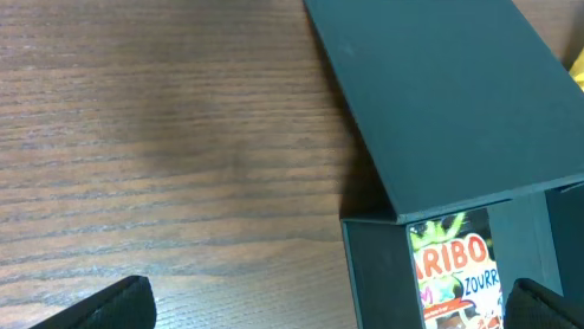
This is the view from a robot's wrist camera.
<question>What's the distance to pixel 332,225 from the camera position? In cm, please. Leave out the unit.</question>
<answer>27.0</answer>
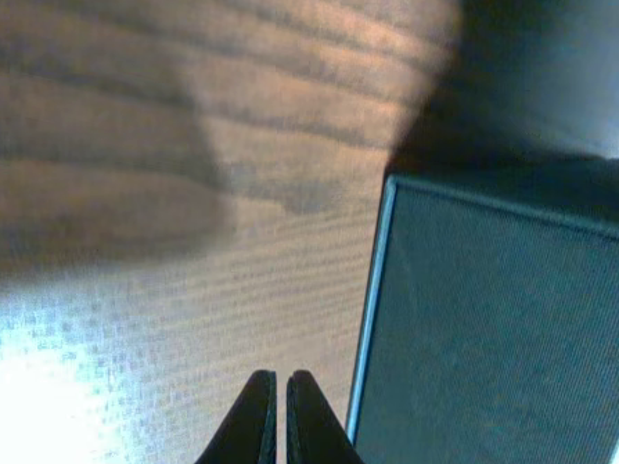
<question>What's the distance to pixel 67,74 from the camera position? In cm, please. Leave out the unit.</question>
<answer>8.2</answer>
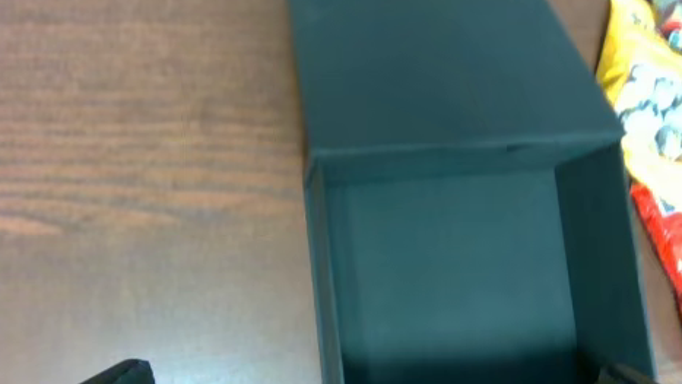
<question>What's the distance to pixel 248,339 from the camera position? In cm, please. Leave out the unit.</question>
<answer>32.1</answer>
